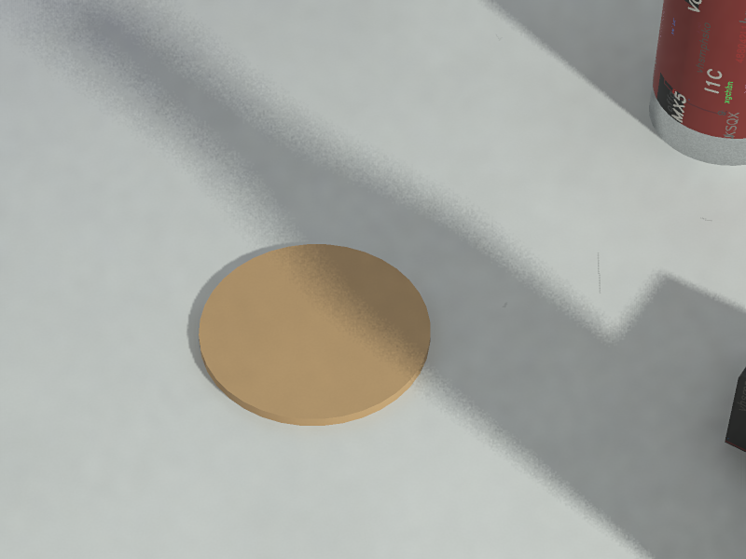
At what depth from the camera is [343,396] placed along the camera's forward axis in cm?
73.9

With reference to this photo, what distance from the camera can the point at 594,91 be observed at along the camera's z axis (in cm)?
85.3

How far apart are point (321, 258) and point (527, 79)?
135mm

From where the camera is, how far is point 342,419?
0.734 m

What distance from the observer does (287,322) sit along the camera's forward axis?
0.762m

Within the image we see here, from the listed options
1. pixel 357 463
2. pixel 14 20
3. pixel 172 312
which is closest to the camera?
pixel 357 463

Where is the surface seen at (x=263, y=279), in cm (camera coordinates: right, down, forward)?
(-4.1, 0.0, 77.7)

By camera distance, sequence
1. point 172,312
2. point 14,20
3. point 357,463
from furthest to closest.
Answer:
point 14,20
point 172,312
point 357,463

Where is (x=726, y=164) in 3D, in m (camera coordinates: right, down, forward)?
(0.142, -0.046, 0.824)

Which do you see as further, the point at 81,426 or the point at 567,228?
the point at 567,228

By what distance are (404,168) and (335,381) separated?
11.7 centimetres

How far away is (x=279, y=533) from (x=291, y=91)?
223 mm

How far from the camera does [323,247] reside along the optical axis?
0.788 metres

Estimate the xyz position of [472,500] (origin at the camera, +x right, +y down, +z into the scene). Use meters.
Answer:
(0.034, 0.077, 0.713)

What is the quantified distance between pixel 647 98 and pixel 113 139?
220 mm

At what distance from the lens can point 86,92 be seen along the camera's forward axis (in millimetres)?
852

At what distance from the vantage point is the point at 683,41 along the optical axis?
2.596 feet

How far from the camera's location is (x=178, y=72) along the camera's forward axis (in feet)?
2.824

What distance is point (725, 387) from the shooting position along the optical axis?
0.747m

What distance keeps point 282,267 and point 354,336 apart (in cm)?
4.4

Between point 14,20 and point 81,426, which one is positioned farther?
point 14,20

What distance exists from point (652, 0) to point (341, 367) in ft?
0.818
